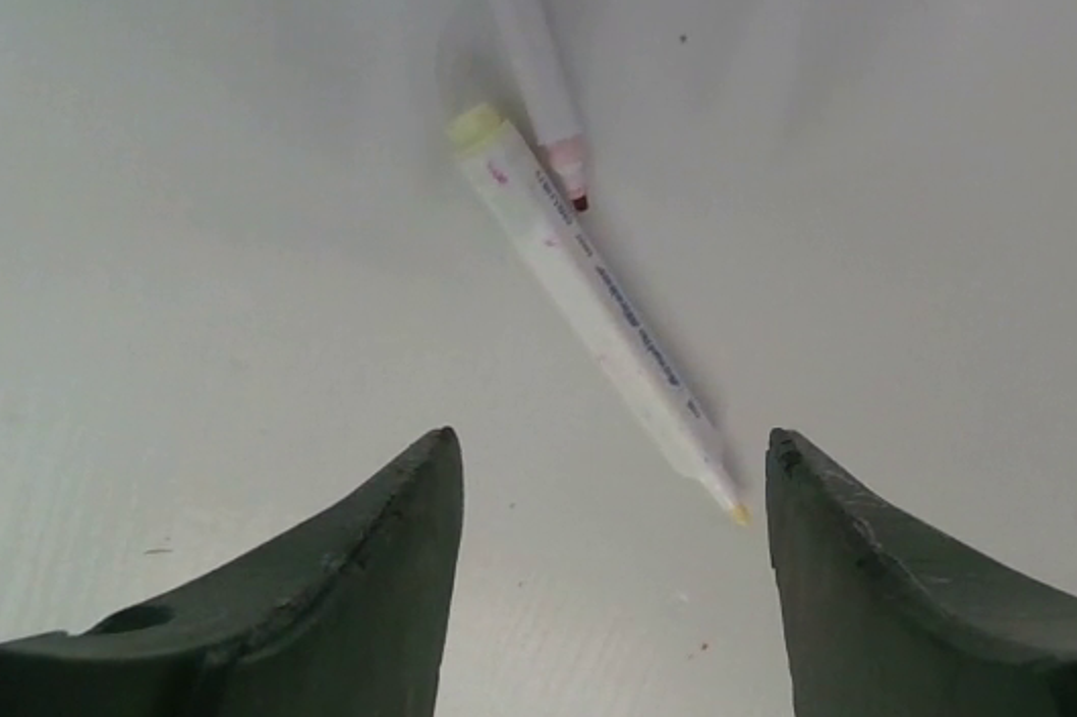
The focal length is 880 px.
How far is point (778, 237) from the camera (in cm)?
19.5
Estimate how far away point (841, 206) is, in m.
0.197
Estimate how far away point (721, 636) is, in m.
0.221
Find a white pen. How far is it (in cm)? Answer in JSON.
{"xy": [495, 157], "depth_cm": 17.2}
